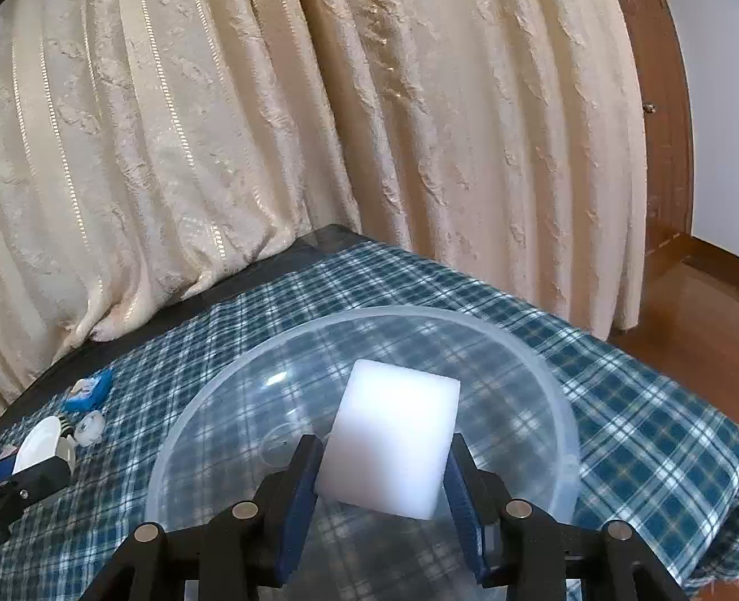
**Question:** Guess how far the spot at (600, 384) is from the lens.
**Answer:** roughly 7in

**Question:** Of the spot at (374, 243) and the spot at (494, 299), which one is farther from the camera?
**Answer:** the spot at (374, 243)

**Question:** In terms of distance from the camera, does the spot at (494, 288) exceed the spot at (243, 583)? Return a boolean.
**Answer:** true

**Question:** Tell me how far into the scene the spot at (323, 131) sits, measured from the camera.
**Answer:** roughly 22in

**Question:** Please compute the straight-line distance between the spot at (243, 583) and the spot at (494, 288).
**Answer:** roughly 12in

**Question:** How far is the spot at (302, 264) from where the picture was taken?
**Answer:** roughly 20in

